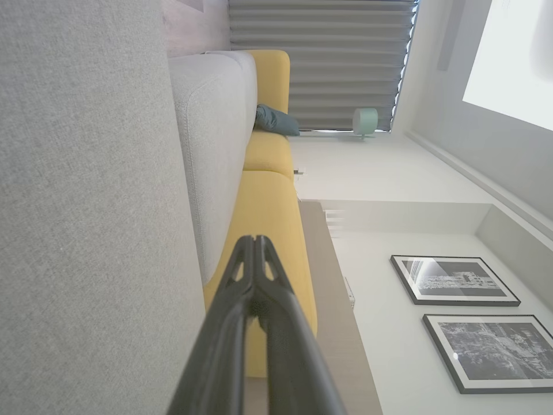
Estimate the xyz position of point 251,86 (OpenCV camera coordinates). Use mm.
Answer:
(-175, -837, 1963)

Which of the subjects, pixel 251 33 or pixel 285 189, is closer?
pixel 285 189

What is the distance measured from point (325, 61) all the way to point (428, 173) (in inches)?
71.57

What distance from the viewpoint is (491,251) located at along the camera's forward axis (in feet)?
7.05

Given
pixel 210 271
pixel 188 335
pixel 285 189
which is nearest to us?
pixel 188 335

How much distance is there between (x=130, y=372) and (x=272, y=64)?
282.4 centimetres

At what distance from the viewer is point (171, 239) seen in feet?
1.09

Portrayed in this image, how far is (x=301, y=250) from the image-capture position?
1.14 metres

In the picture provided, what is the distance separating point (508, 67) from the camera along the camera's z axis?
8.147 ft

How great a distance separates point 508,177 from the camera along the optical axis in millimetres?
2324

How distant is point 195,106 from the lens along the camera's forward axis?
601mm

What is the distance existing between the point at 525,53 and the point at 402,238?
69.72 inches

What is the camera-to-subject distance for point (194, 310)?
1.440ft

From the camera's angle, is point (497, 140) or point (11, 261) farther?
point (497, 140)

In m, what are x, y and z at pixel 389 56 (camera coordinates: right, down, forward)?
(1.323, -1.785, 3.467)

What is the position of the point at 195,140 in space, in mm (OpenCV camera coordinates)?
(-174, -143, 598)

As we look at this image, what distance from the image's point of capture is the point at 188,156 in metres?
0.59

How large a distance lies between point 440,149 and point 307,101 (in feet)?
5.37

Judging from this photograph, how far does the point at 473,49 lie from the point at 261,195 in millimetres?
2781

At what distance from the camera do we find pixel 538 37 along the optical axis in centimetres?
221.7

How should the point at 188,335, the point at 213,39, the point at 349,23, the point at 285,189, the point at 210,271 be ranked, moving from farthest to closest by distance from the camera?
the point at 349,23 → the point at 213,39 → the point at 285,189 → the point at 210,271 → the point at 188,335

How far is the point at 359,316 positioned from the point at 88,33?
1.67 metres

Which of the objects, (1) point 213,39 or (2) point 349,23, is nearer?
(1) point 213,39
